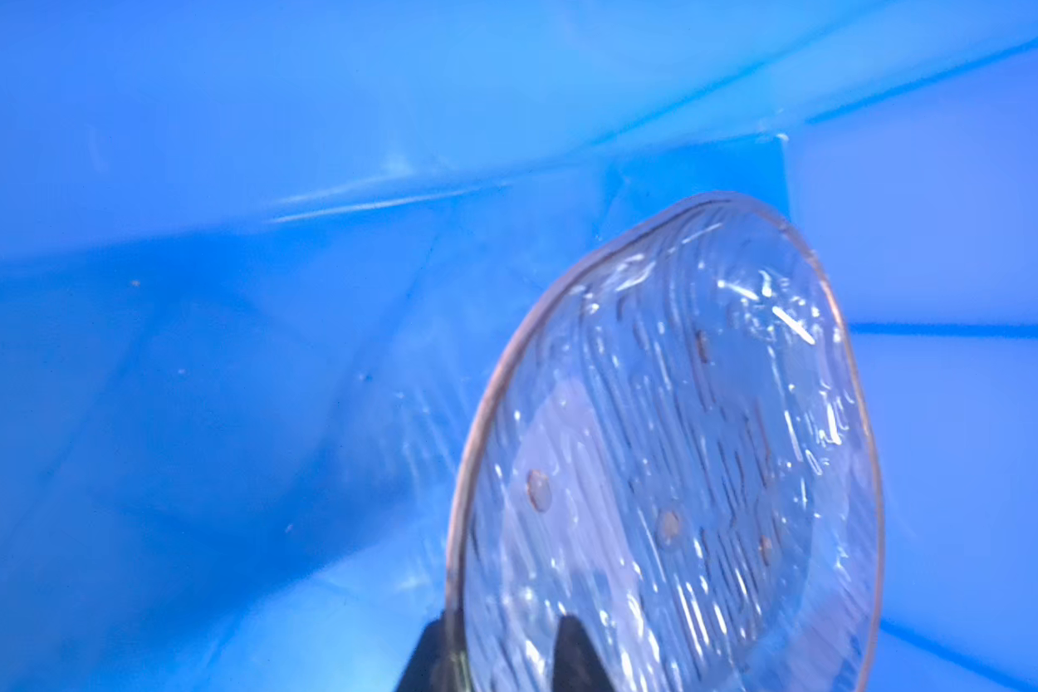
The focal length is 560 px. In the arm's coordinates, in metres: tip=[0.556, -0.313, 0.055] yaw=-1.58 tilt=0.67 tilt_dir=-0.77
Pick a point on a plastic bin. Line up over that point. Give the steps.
Plastic bin: pixel (11, 223)
Spot straight below the gripper: (497, 645)
Offset right in the picture ≈ -0.070 m
Offset up in the picture ≈ 0.065 m
Picture right, in the arm's axes = (cos(yaw), sin(yaw)) = (cos(-1.58), sin(-1.58)) = (-0.009, -1.000)
Picture up, in the arm's axes = (-sin(yaw), cos(yaw)) = (1.000, -0.009)
Move = offset right * picture right + offset up * picture up = -0.070 * (-0.009, -1.000) + 0.065 * (1.000, -0.009) = (0.066, 0.069) m
Target = tip + move = (0.556, -0.313) + (0.066, 0.069) = (0.622, -0.244) m
Distance to move = sqrt(0.066^2 + 0.069^2) = 0.095 m
Lined up before moving (within 0.02 m)? 0.095 >= 0.02, so no
